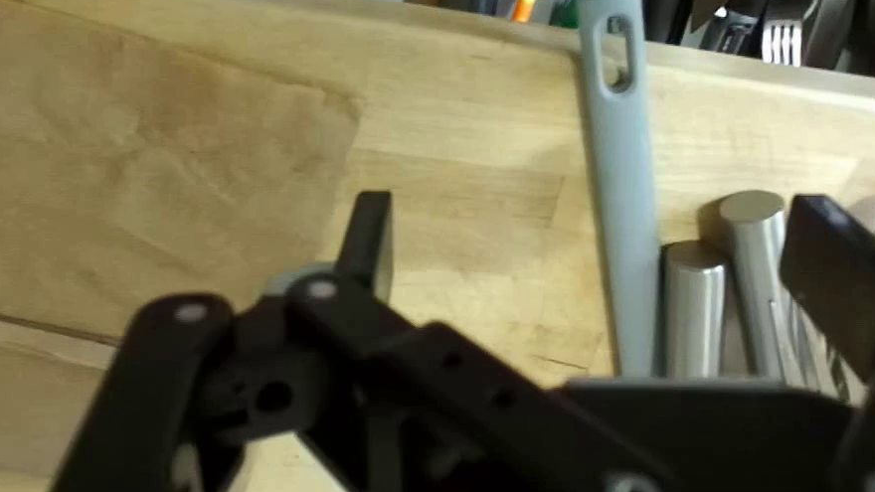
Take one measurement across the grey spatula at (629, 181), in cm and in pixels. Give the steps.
Physical size: about 2.1 cm
Endpoints: (592, 184), (654, 180)
Size in pixels = sqrt((654 - 592)^2 + (184 - 180)^2) = 62 px
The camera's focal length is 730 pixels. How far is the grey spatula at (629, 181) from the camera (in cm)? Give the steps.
Depth = focal length * physical size / size in pixels = 730 * 2.1 / 62 = 24.7 cm
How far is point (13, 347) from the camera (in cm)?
27.4
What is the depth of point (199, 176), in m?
0.246
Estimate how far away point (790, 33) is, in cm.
41.3
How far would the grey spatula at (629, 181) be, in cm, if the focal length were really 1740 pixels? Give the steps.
Depth = focal length * physical size / size in pixels = 1740 * 2.1 / 62 = 58.9 cm
